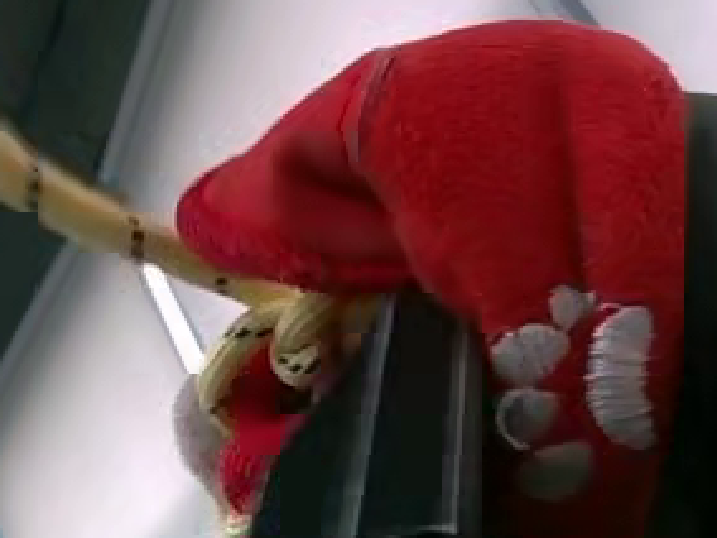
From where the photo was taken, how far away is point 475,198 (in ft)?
0.251

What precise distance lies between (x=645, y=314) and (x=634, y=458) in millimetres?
12

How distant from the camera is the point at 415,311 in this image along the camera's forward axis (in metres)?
0.080

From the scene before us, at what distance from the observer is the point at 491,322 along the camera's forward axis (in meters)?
0.076

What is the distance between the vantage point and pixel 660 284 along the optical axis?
2.89 inches

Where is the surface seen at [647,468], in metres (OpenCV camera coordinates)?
(0.023, 0.016, 0.077)

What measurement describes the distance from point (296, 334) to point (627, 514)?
3.8cm

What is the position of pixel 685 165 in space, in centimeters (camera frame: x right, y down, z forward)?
(2.7, -0.9, 8.0)

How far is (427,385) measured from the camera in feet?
0.236

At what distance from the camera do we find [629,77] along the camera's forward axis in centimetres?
7.8

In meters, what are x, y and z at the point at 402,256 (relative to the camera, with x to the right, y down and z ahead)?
(0.004, -0.001, 0.084)

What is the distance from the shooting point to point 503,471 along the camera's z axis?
0.255ft

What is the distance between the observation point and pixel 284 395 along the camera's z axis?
0.110 meters

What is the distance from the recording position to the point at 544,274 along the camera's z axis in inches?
2.95
